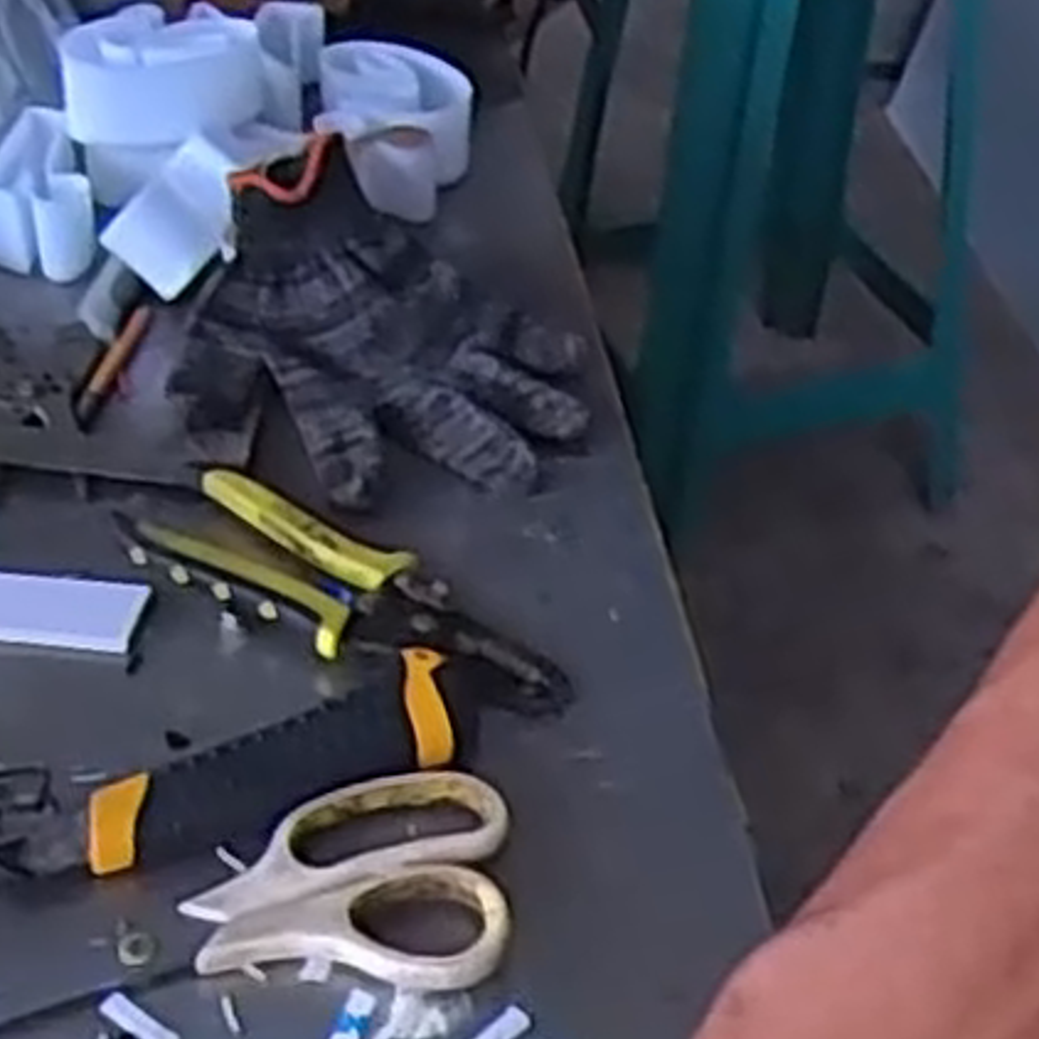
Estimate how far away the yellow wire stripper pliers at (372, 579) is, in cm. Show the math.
Edges: (126, 515), (546, 715)
True size across the line of sight ≈ 16.7 cm
Size in the image = √((546 - 126)² + (715 - 515)²) = 465 px
Focal length ≈ 1750 px
Distance = focal length · true size / size in the image = 1750 · 16.7 / 465 = 62.8 cm
